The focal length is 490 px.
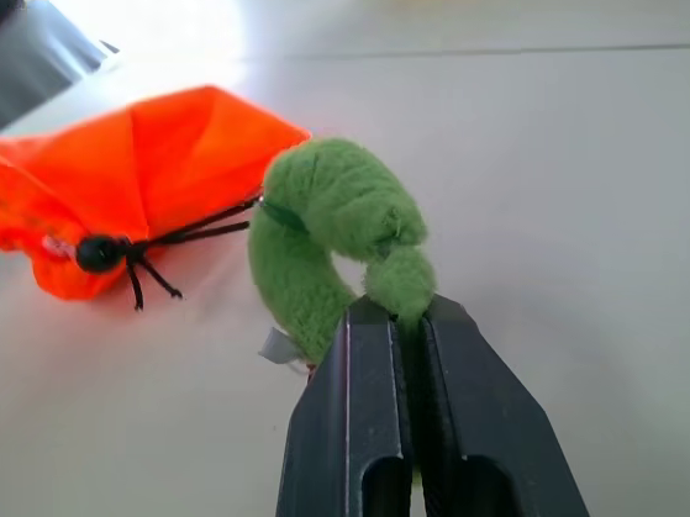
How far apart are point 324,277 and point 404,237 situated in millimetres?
28

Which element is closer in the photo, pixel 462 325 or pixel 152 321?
pixel 462 325

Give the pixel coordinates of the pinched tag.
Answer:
(283, 348)

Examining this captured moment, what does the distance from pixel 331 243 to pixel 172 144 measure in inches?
7.73

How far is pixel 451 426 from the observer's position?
61 mm

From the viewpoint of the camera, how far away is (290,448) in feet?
0.205

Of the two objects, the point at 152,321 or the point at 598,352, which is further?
the point at 152,321

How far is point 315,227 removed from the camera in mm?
103

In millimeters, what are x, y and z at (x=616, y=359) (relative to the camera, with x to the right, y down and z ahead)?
(71, 26, 124)

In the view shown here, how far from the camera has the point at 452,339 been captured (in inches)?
2.86

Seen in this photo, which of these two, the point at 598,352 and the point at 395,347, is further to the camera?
the point at 598,352

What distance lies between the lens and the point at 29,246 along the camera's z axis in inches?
9.72

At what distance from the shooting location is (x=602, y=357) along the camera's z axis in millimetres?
126

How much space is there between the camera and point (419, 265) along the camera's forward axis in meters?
0.084

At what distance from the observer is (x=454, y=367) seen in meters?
0.068

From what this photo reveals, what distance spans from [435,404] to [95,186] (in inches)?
9.38

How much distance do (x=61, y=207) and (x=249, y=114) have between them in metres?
0.107

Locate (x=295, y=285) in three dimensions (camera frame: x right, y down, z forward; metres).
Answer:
(-0.011, 0.006, 0.109)
